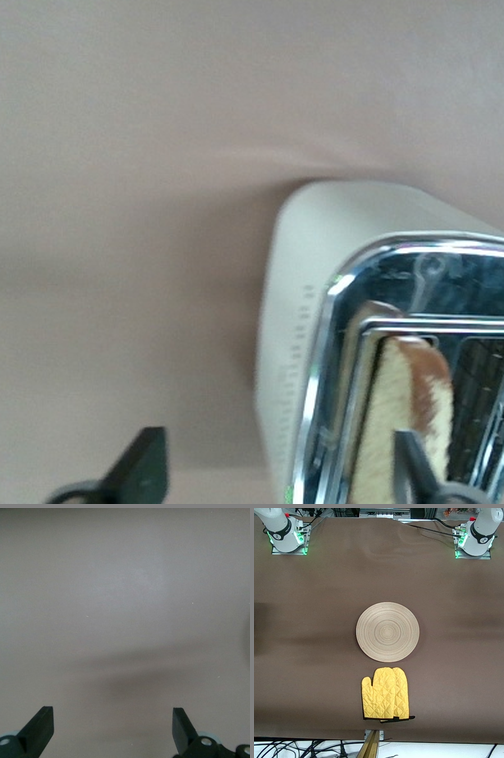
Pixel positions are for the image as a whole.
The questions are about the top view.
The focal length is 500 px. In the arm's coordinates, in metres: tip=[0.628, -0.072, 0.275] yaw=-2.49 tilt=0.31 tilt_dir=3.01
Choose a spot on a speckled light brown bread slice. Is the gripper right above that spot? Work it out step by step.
Speckled light brown bread slice: at (385, 402)
Where the gripper would land: (227, 238)
Gap right in the picture ≈ 0.067 m
Gap up in the picture ≈ -0.045 m
Picture right, in the arm's axes = (cos(yaw), sin(yaw)) = (cos(-2.49), sin(-2.49)) = (-0.795, -0.606)
Picture up, in the arm's axes = (-sin(yaw), cos(yaw)) = (0.606, -0.795)
Move = gap right × picture right + gap up × picture up = 0.067 × (-0.795, -0.606) + (-0.045) × (0.606, -0.795) = (-0.081, -0.005) m
Target = tip + move = (0.628, -0.072) + (-0.081, -0.005) = (0.547, -0.077) m
Length of the move = √((-0.081)² + (-0.005)²) = 0.081 m
Lined up (within 0.02 m)? 0.081 ≥ 0.02, so no
